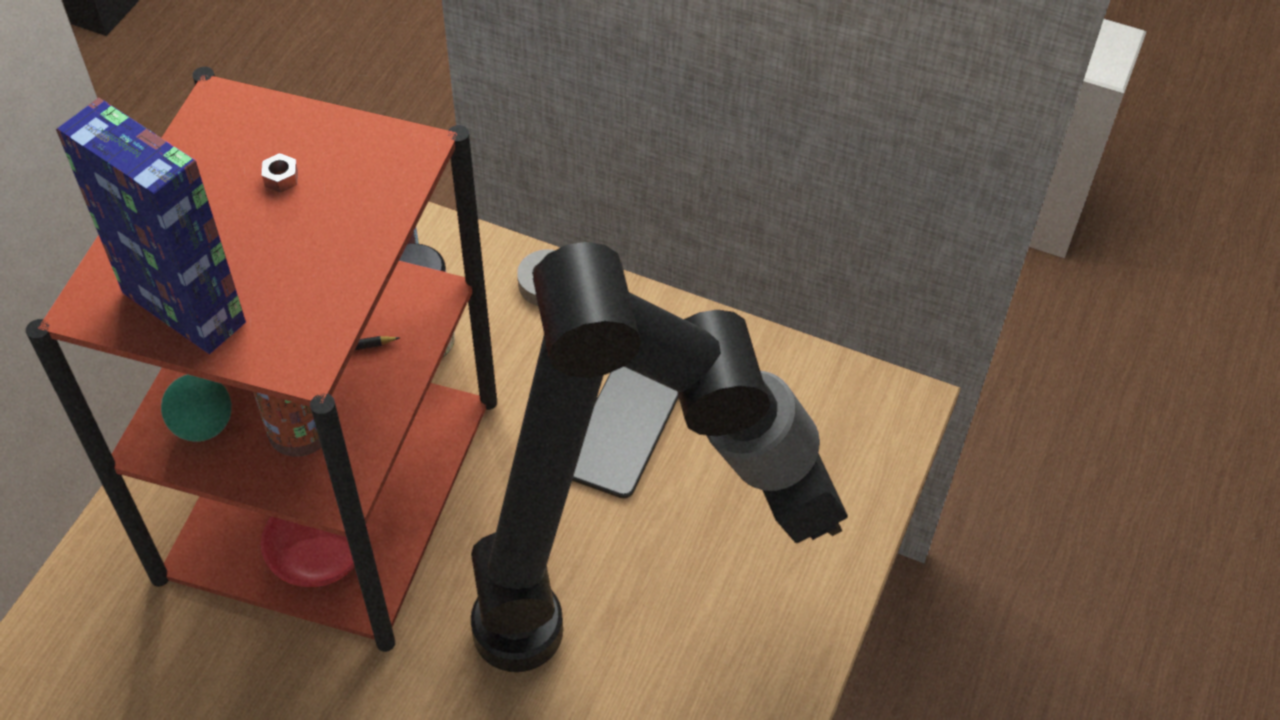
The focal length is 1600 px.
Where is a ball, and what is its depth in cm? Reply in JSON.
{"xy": [196, 408], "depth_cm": 131.1}
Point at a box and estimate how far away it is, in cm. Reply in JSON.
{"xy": [154, 223], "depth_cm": 106.0}
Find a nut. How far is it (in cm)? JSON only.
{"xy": [276, 167], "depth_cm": 127.1}
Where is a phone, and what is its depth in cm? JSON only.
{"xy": [623, 432], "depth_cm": 159.3}
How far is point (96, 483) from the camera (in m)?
2.220
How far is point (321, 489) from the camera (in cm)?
132.7
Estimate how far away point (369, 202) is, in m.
1.258
